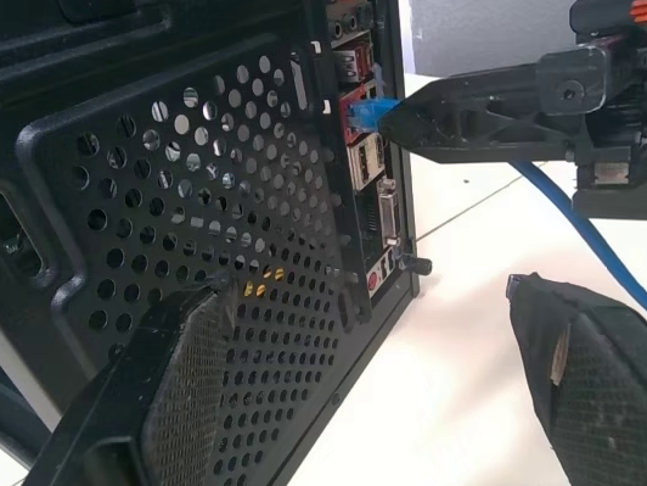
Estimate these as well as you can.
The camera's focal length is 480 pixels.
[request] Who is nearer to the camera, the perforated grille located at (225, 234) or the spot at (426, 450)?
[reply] The perforated grille located at (225, 234).
